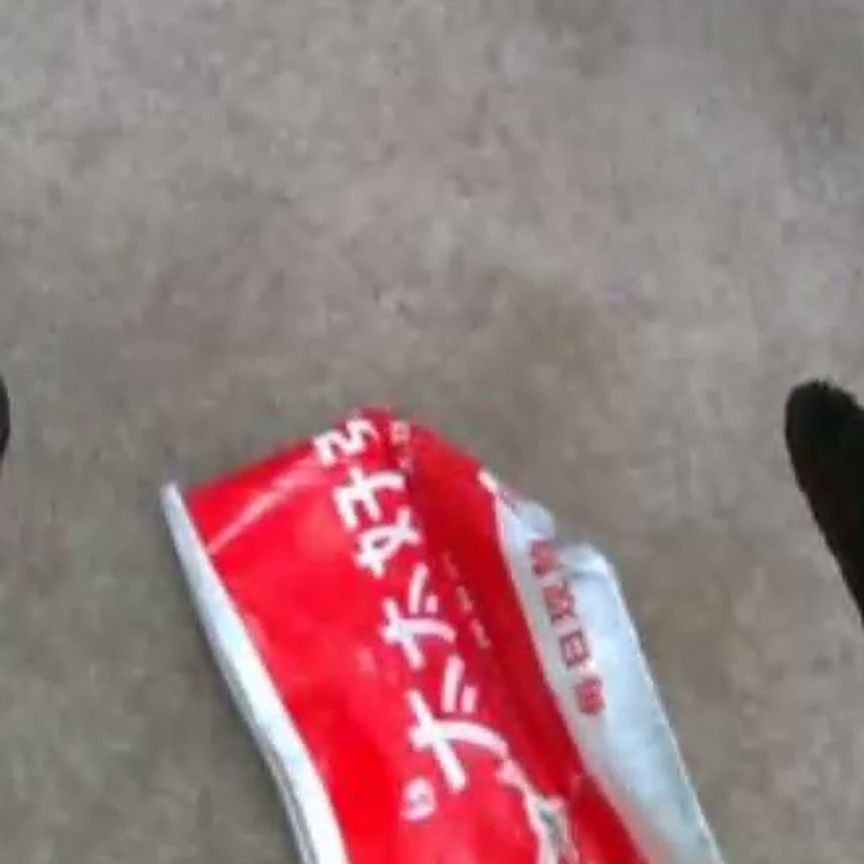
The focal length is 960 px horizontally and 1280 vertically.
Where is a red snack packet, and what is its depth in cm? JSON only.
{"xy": [432, 662], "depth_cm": 24.3}
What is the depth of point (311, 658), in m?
0.23
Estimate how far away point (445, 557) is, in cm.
24.0
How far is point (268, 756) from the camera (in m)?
0.23
